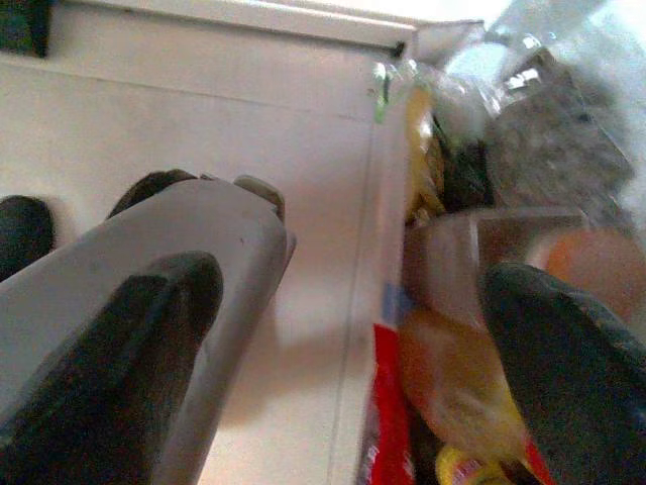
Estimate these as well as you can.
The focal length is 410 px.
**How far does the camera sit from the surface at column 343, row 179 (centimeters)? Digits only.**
58.3

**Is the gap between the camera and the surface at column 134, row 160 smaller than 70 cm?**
Yes.

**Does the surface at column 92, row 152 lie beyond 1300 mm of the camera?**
No.

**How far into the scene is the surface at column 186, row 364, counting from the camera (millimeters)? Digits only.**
86

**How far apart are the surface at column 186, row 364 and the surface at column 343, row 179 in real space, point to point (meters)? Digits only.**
0.512

